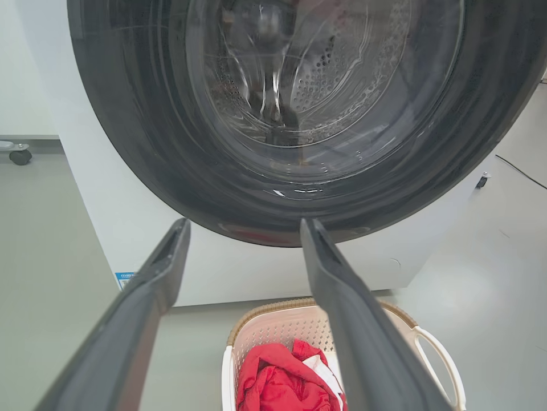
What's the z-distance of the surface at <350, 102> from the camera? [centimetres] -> 39.0 centimetres
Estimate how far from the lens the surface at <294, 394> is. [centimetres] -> 34.8 centimetres
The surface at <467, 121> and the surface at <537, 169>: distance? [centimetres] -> 155.7 centimetres
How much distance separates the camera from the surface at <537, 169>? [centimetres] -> 148.0 centimetres
